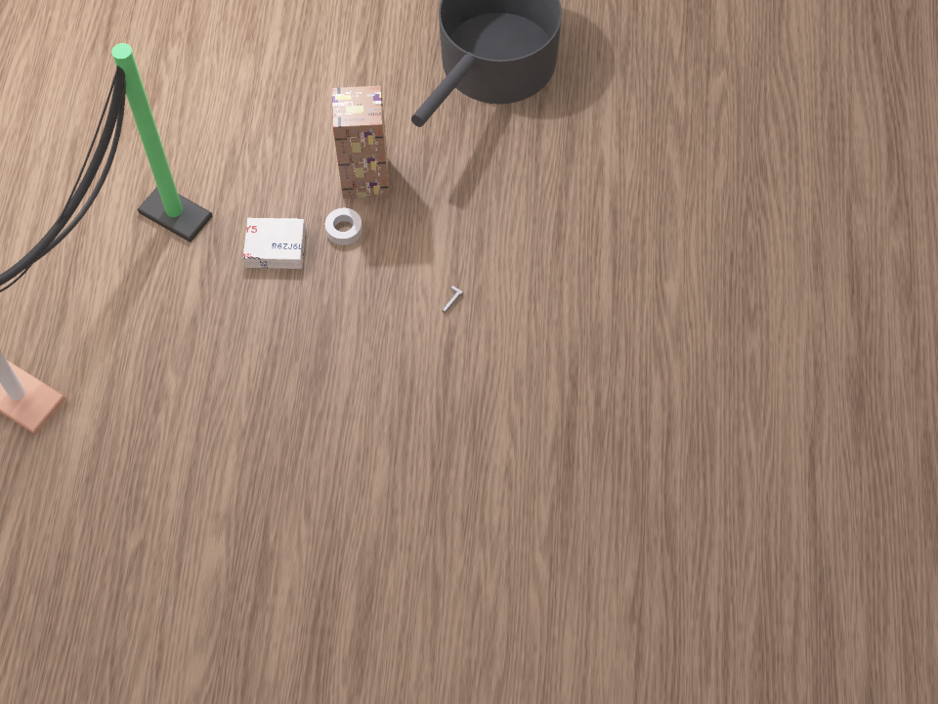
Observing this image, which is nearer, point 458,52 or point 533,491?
point 533,491

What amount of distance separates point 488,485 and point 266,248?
1.689ft

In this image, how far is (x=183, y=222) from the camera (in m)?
2.34

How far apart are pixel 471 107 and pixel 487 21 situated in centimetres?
18.1

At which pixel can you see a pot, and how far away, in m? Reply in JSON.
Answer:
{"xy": [494, 40], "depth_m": 2.521}

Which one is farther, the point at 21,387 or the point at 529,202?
the point at 529,202

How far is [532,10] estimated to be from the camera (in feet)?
8.26

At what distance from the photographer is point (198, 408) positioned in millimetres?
2208

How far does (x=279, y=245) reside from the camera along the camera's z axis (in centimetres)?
230.4

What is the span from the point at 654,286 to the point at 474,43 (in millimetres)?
549

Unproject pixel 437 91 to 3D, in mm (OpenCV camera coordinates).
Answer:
(-49, -405, 2311)

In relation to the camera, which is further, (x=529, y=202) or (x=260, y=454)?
(x=529, y=202)

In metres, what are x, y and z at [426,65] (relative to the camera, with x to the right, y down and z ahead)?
(-0.072, -0.483, 2.502)

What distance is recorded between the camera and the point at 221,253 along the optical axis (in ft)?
7.65

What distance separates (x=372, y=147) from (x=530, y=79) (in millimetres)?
326

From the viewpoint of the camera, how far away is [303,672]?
2023 mm

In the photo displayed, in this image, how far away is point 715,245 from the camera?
2.33m

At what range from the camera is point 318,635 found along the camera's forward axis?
6.716 feet
